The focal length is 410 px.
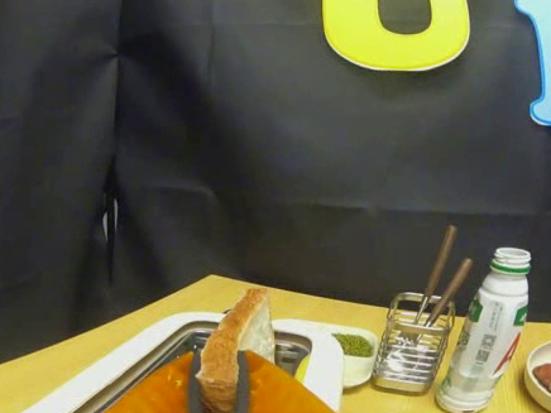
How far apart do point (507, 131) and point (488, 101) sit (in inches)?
2.64

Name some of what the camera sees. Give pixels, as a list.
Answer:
- toaster (143, 371)

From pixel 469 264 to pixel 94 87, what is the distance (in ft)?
2.589

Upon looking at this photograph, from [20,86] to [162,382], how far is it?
73.1cm

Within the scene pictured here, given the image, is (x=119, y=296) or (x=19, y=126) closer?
(x=19, y=126)

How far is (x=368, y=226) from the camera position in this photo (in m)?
0.697

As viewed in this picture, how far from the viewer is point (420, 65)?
64.4 cm

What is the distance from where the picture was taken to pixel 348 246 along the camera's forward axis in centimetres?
71.3

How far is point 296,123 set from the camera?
0.725 m

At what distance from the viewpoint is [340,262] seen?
0.719m

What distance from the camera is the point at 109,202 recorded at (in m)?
0.878

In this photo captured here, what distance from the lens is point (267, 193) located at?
75.5 centimetres

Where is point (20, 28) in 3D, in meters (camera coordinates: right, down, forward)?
(-0.466, -0.382, 0.579)

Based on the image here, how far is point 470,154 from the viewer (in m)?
0.628

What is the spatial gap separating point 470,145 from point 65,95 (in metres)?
0.769

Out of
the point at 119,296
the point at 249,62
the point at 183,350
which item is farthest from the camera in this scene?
the point at 119,296

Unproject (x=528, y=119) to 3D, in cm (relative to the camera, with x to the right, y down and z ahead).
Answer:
(44.4, -15.9, 58.4)

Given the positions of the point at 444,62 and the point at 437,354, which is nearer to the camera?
the point at 437,354
